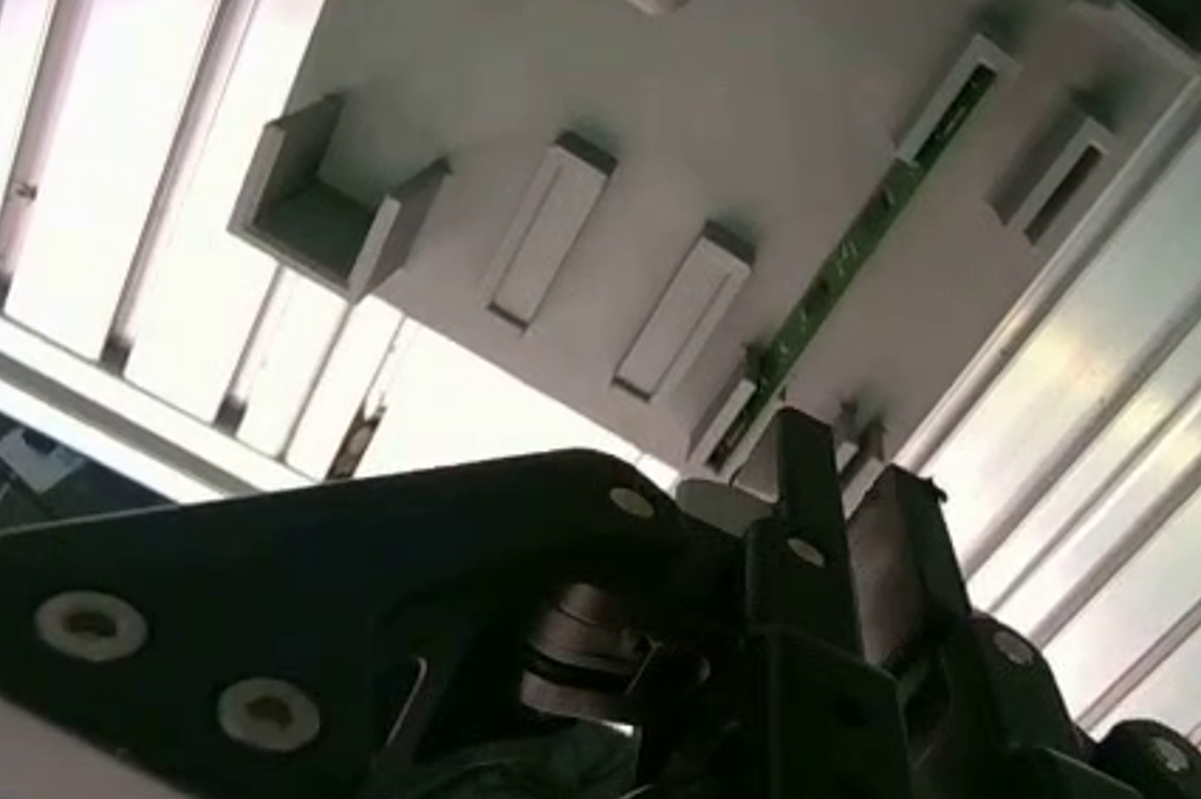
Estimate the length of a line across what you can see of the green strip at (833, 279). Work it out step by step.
Real span ≈ 13.5 cm
Edges: (709, 460), (980, 68)
Span in the image = √((980 − 709)² + (460 − 68)²) = 477 px
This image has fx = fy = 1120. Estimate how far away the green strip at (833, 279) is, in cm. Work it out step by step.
Distance from the camera = focal length × real span ÷ span in the image = 1120 × 13.5 ÷ 477 = 31.7 cm
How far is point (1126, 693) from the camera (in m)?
0.42
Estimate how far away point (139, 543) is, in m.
0.08
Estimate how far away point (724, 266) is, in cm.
32.2
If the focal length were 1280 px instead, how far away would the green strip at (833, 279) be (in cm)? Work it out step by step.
Distance from the camera = focal length × real span ÷ span in the image = 1280 × 13.5 ÷ 477 = 36.2 cm
